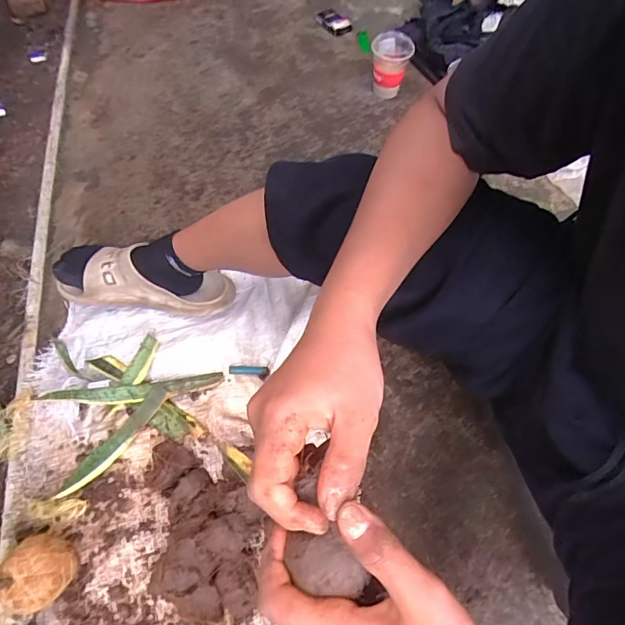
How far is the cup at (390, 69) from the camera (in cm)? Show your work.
Edge pixels: (401, 32), (375, 95)
Physical span ≈ 15.4 cm
Span in pixels = √((401 − 375)² + (95 − 32)²) = 68 px
Focal length ≈ 430 px
Depth = focal length × physical span ÷ span in pixels = 430 × 15.4 ÷ 68 = 97.4 cm
